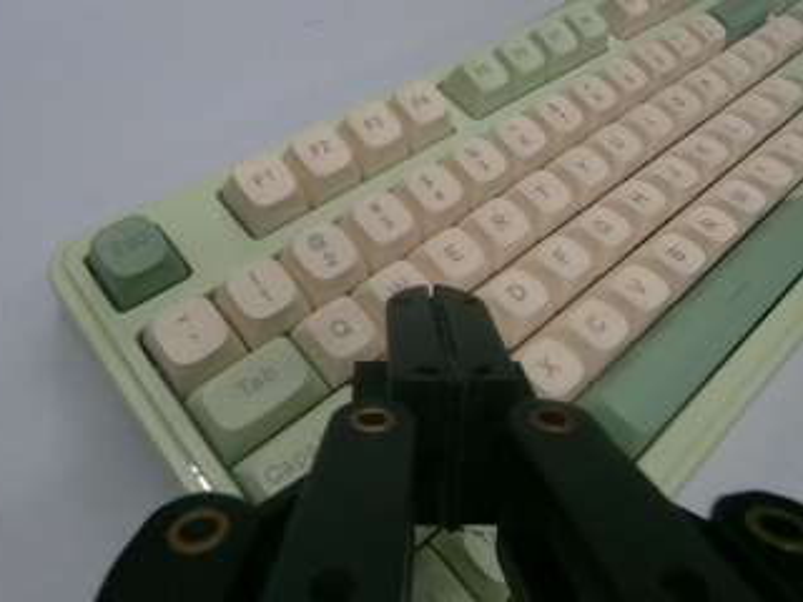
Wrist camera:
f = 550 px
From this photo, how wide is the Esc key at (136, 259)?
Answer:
0.020 metres
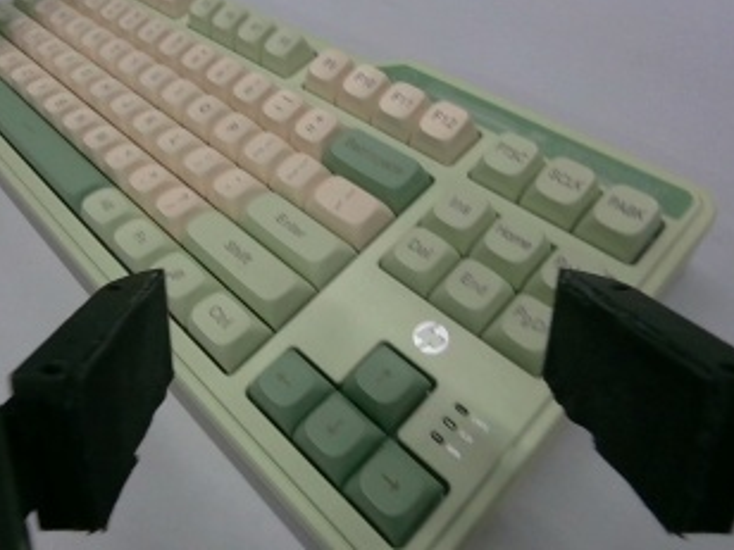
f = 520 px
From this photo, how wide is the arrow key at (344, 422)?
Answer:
0.016 metres
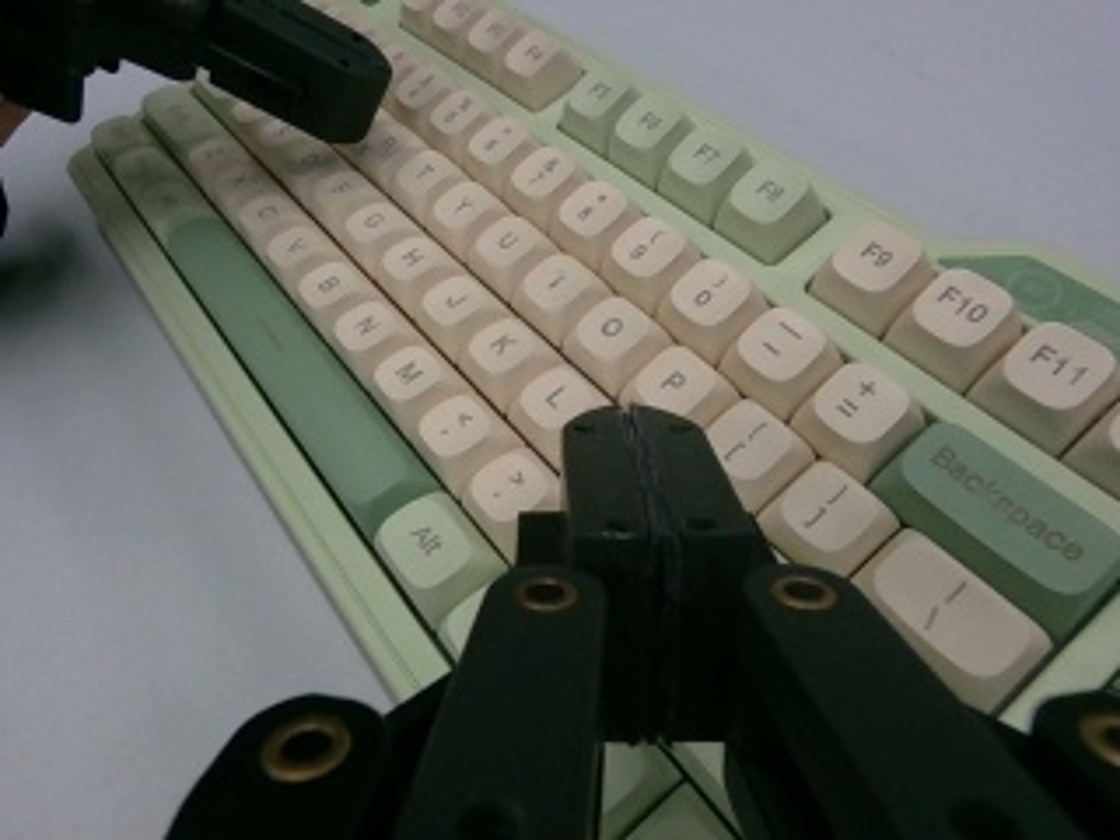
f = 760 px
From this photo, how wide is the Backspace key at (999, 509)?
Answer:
0.018 metres
